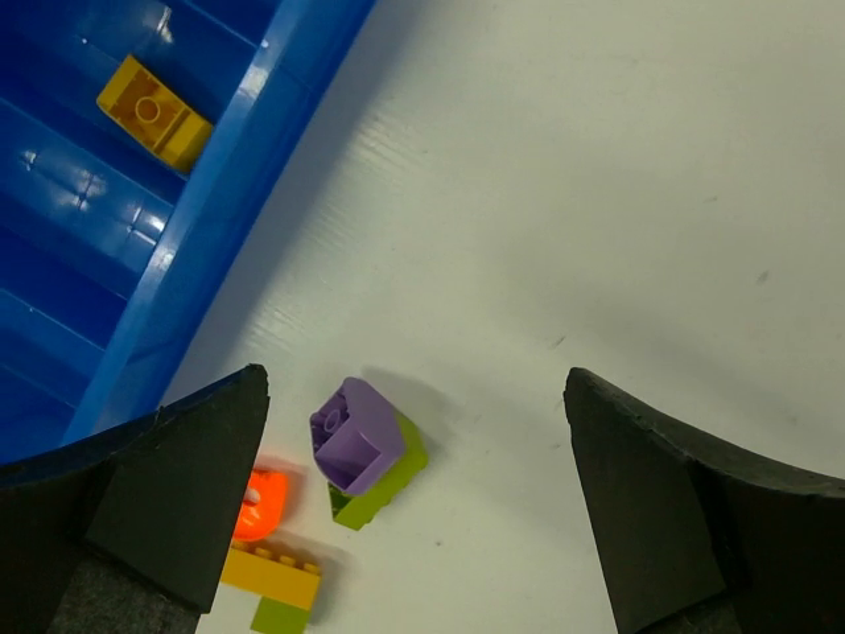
Prompt: Someone named the side of the yellow lego at (136,99) that the purple lego at (357,435) is on and got it wrong. Which side did they name, right or left?
Response: left

Prompt: In OpenGL-style texture coordinates with v = 0 at the bottom of the image, which has the greater v, the purple lego at (357,435) or the yellow lego at (136,99)?
Response: the yellow lego

Prompt: Would choosing the purple lego at (357,435) be an error if the request was for whichever of the purple lego at (357,435) and the yellow lego at (136,99) is further right in the image?
Response: no

Prompt: Would someone who claims the bright blue rectangular plastic tray at (119,245) lies left of the image centre be mistaken?
Response: no

